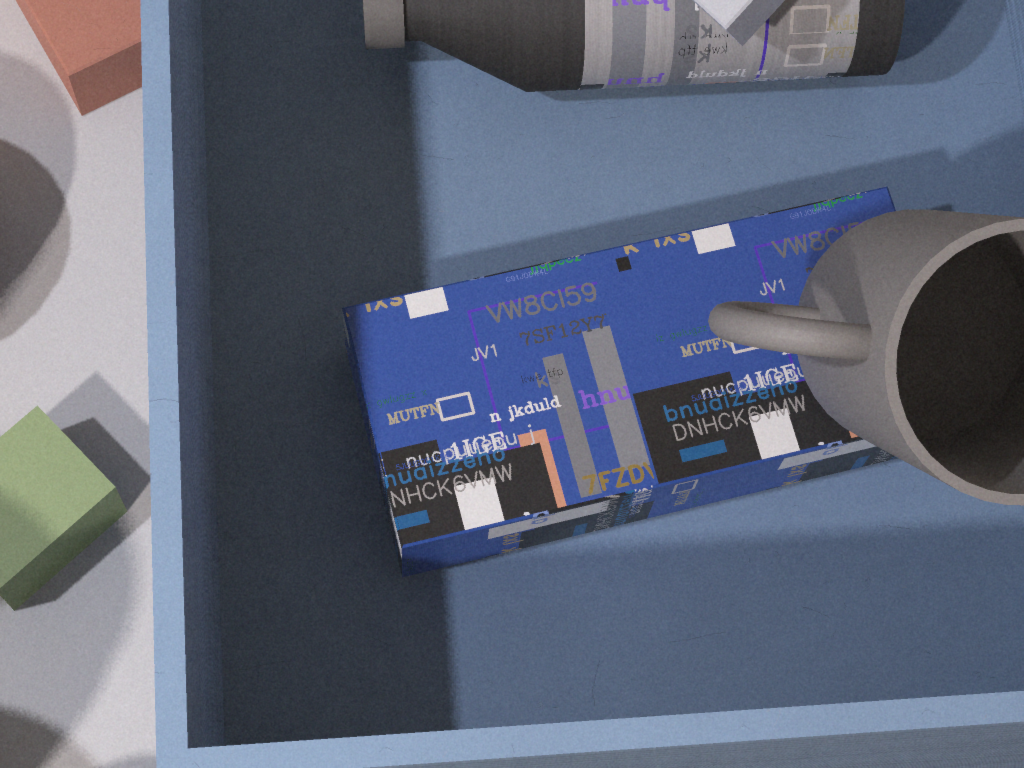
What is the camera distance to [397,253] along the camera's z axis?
0.69 m

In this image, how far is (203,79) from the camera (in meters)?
0.71

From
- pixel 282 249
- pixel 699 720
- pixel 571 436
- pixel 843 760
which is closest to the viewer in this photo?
pixel 699 720

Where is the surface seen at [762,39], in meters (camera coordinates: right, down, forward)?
(0.082, -0.113, 0.674)

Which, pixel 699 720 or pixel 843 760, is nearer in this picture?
pixel 699 720

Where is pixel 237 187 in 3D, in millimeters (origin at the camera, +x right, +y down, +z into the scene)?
(-93, -67, 699)

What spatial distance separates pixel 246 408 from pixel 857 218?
207mm

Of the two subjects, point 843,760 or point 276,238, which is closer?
point 843,760

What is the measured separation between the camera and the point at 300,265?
691 millimetres

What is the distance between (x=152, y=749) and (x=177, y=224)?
170 mm

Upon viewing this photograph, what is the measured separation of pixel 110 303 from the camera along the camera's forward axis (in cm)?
68.7

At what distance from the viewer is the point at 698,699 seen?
650 mm

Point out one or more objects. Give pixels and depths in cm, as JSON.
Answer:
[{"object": "mug", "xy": [936, 349], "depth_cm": 63.5}]

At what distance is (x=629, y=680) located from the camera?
0.65m

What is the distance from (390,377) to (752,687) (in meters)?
0.15

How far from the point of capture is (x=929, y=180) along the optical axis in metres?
0.71

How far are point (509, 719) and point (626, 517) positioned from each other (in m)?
0.07

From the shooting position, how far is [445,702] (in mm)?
646
